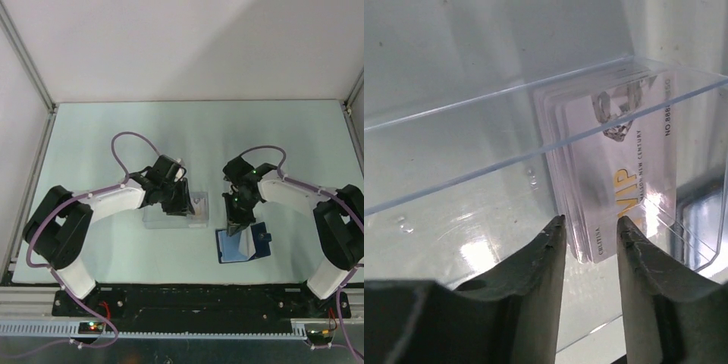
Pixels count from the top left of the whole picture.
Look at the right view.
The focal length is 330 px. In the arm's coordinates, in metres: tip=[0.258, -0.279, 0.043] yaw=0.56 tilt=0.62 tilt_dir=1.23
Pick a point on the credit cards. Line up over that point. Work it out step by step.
Credit cards: pixel (614, 151)
Spot straight below the gripper: (586, 220)
Offset right in the picture ≈ 0.014 m
Offset up in the picture ≈ 0.031 m
Picture right, in the arm's axes = (cos(yaw), sin(yaw)) = (cos(0.56), sin(0.56)) = (0.847, 0.531)
Picture up, in the arm's axes = (-sin(yaw), cos(yaw)) = (-0.531, 0.847)
Move = offset right × picture right + offset up × picture up = 0.014 × (0.847, 0.531) + 0.031 × (-0.531, 0.847) = (-0.005, 0.034) m
Goal = tip + move = (0.258, -0.279) + (-0.005, 0.034) = (0.253, -0.245) m
Length of the move = √((-0.005)² + 0.034²) = 0.034 m
Lined up already (within 0.02 m)? 0.034 ≥ 0.02, so no
